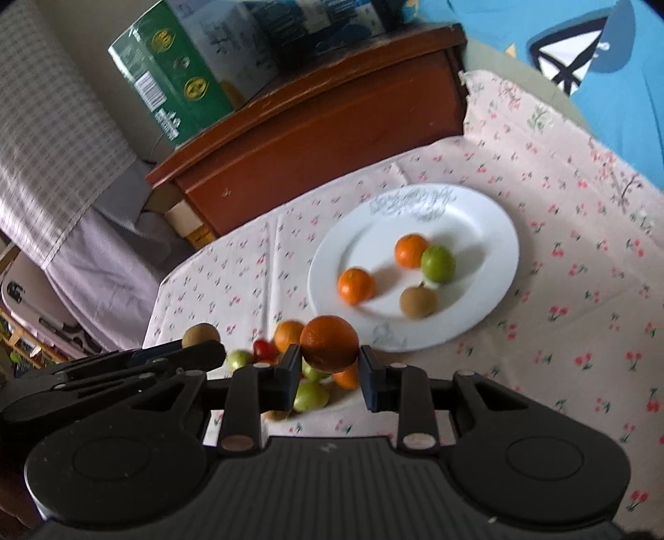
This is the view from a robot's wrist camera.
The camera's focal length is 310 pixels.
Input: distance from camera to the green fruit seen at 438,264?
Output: 23.6 cm
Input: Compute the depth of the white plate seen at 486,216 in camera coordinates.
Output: 26.8 cm
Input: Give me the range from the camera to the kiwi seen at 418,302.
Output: 22.8 cm
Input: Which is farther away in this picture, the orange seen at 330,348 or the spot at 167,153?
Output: the spot at 167,153
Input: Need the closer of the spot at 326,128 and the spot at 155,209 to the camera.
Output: the spot at 326,128
